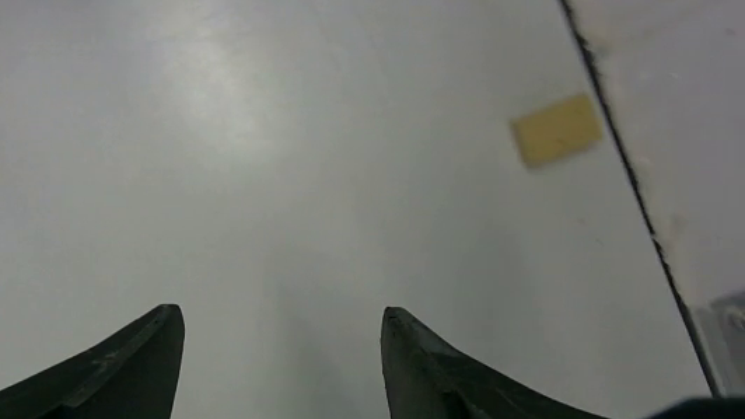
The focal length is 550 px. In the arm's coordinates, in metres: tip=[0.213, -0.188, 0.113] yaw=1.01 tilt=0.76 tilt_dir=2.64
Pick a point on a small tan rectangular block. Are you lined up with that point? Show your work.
Small tan rectangular block: pixel (566, 126)
Going straight down, the gripper lands at: (304, 263)
Offset right in the image ≈ 0.120 m
Offset up in the image ≈ 0.062 m
Image right, in the arm's axes = (cos(yaw), sin(yaw)) = (cos(1.01), sin(1.01)) = (0.532, 0.847)
Image up, in the arm's axes = (-sin(yaw), cos(yaw)) = (-0.847, 0.532)
Move = offset right × image right + offset up × image up = 0.120 × (0.532, 0.847) + 0.062 × (-0.847, 0.532) = (0.011, 0.135) m
New position = tip + move = (0.213, -0.188) + (0.011, 0.135) = (0.224, -0.053) m
Length of the move = √(0.011² + 0.135²) = 0.135 m
Lined up (within 0.02 m)? 0.135 ≥ 0.02, so no
